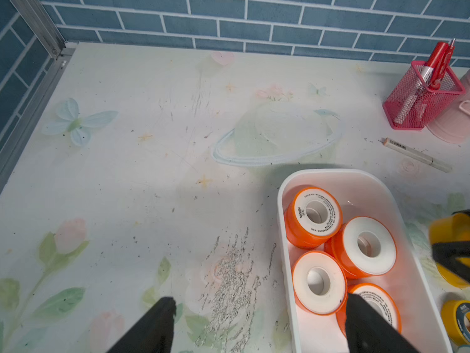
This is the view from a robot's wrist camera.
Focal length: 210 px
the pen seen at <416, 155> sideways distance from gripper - Right: 30.8 cm.
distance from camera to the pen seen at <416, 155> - 40.9 cm.
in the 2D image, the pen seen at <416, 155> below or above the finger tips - Above.
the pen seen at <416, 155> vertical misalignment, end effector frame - Down: 6.0 cm.
